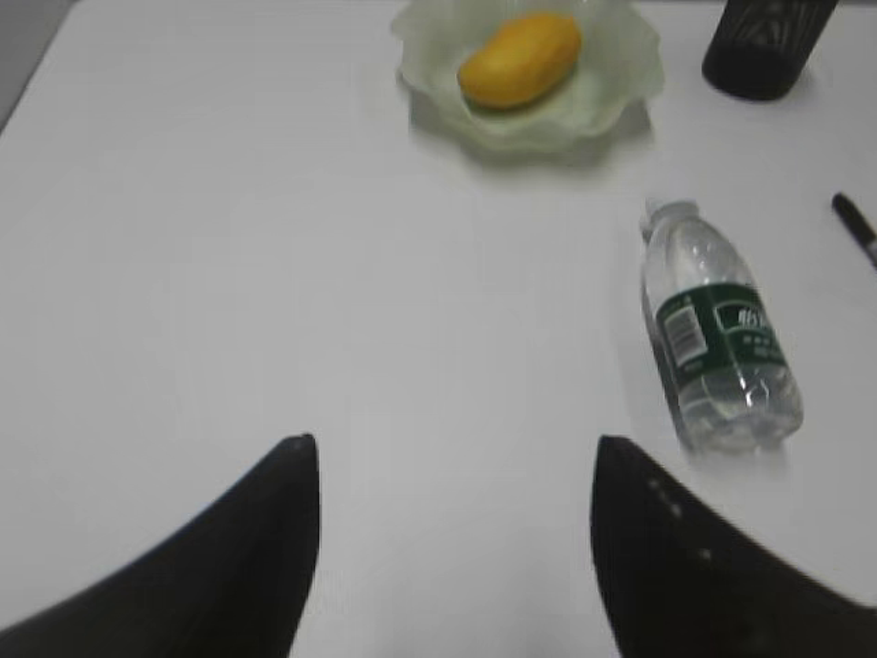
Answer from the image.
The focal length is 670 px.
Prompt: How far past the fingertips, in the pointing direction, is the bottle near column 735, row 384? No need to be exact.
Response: Around 0.21 metres.

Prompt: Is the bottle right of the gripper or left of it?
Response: Right.

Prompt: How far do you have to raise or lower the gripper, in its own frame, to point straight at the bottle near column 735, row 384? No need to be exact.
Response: 0.09 metres down.

